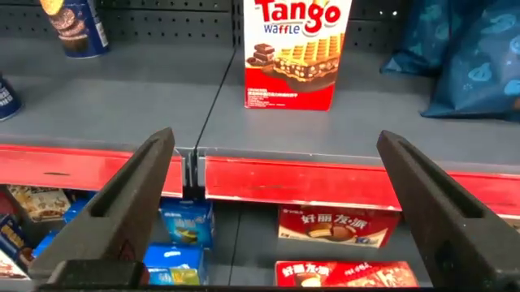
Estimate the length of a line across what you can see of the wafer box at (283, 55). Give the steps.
True size ≈ 10.8 cm
Edge pixels: (244, 55), (340, 55)
Size in the image = 340 - 244 = 96 px
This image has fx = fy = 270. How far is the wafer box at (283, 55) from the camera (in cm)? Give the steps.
Distance = focal length * true size / size in the image = 270 * 10.8 / 96 = 30.4 cm
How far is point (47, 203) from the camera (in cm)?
64.1
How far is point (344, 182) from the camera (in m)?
0.26
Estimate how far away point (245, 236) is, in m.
0.67
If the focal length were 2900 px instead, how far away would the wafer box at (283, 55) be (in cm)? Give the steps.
Distance = focal length * true size / size in the image = 2900 * 10.8 / 96 = 326.3 cm
